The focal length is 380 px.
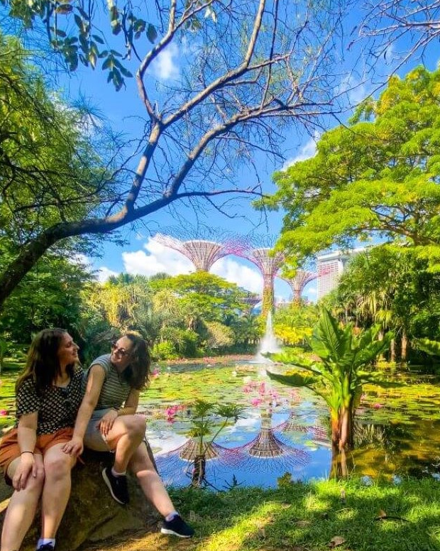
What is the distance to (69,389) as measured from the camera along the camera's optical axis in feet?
6.82

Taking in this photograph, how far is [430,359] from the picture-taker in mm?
13775

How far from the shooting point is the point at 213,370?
1246 centimetres

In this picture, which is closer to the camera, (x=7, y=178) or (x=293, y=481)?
(x=7, y=178)

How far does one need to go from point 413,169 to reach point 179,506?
892 centimetres

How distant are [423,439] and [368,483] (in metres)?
1.83

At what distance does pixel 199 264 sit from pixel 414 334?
19.0 metres

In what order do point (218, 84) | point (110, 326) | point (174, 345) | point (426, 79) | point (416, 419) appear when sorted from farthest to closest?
point (174, 345) → point (110, 326) → point (426, 79) → point (416, 419) → point (218, 84)

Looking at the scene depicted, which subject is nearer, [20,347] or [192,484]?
[192,484]

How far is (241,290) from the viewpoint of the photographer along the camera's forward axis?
3164cm

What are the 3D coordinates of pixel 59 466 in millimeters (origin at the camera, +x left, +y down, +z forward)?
(753, 898, 1771)

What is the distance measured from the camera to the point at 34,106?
2025 mm

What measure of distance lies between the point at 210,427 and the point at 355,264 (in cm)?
1006

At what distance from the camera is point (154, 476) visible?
2097mm

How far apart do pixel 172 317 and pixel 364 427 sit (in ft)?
51.5

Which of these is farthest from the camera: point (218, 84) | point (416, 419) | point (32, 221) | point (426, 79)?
point (426, 79)

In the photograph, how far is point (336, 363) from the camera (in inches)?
165

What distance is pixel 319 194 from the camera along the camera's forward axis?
1122 cm

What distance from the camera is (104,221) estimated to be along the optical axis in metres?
1.92

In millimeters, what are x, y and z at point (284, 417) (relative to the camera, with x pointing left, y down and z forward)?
(-1015, 2221, 6022)

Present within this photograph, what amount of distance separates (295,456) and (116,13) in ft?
13.8

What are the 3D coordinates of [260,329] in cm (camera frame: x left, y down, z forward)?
(-280, 375, 2673)

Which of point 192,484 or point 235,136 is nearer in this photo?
point 235,136
